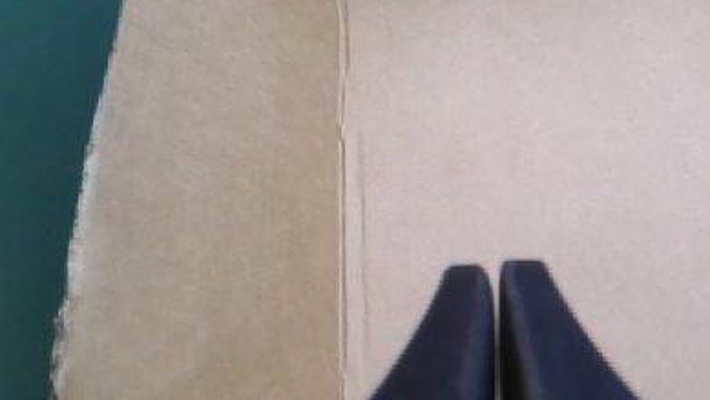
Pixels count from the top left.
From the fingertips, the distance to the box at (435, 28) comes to 278 millimetres.
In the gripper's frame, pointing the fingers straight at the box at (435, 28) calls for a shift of 22 millimetres to the left and 40 millimetres down.
